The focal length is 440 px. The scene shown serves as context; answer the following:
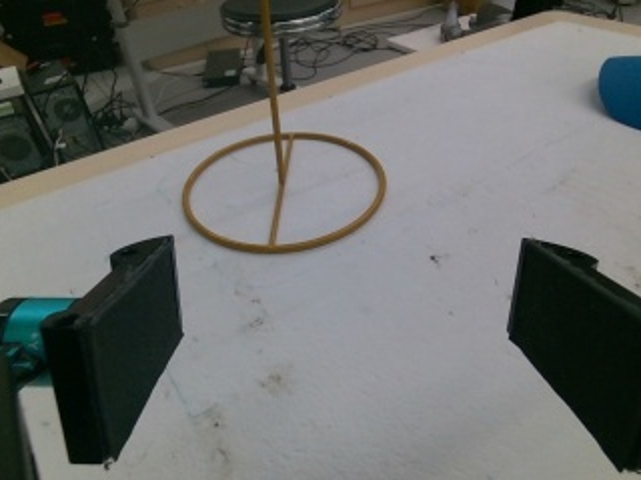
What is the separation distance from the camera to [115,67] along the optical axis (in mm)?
2465

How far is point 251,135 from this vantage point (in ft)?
1.392

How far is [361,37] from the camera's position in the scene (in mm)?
2735

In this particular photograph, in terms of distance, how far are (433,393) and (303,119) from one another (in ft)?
1.021

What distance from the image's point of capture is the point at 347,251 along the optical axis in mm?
291

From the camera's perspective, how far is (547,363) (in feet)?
0.296

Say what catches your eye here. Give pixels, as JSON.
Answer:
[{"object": "tan wire stand", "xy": [283, 189]}]

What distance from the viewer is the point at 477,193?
1.095 ft

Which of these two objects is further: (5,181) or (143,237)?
(5,181)

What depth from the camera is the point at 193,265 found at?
0.946 feet

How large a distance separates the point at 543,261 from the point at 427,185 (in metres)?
0.261

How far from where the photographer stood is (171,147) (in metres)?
0.424

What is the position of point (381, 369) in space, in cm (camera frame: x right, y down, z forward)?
(3.1, 6.6, 22.4)

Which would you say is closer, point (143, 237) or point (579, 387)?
point (579, 387)

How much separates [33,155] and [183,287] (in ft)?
4.353

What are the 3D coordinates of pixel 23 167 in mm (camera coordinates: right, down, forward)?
(-920, -226, 1299)

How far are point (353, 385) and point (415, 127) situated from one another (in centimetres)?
27.9

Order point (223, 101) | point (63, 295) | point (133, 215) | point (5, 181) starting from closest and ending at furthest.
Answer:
point (63, 295), point (133, 215), point (5, 181), point (223, 101)
